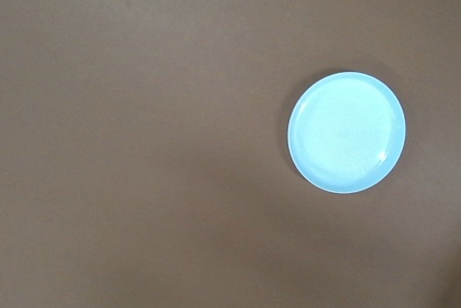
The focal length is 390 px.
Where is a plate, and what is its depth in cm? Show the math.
Position in the image: (347, 124)
Edges: (319, 187), (373, 78)
Span in the image = sqrt((373 - 319)**2 + (187 - 78)**2) = 122 px
Physical span ~ 18.6 cm
Depth = focal length * physical span / span in the image = 390 * 18.6 / 122 = 59.5 cm
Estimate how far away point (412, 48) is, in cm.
59.6
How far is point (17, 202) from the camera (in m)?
0.59
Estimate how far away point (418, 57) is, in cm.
60.0
